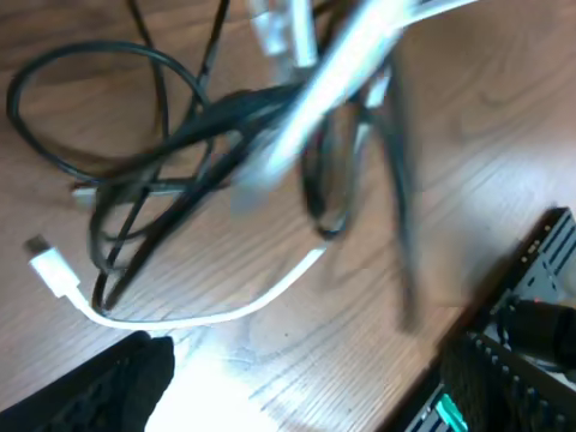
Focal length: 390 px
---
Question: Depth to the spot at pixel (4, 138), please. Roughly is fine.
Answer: Around 25 centimeters

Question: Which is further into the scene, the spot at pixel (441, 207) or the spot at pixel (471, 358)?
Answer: The spot at pixel (441, 207)

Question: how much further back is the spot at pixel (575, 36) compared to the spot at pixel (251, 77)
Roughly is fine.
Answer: Around 25 centimeters

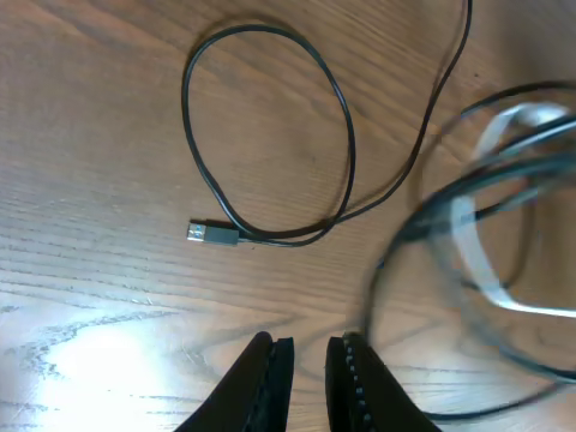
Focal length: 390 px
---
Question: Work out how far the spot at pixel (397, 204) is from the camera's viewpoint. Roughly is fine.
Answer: Around 39 centimeters

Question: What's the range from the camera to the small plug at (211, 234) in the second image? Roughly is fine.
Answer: Around 31 centimeters

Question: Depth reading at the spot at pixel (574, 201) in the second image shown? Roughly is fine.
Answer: Around 54 centimeters

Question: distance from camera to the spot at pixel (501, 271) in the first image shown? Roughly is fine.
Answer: Around 47 centimeters

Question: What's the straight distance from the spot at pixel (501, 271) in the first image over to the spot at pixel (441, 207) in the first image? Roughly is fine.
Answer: Around 13 centimeters

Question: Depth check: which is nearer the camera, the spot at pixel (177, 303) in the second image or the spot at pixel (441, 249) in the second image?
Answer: The spot at pixel (177, 303) in the second image

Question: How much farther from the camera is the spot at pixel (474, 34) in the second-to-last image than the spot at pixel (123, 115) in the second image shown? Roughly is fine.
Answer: 19 centimeters

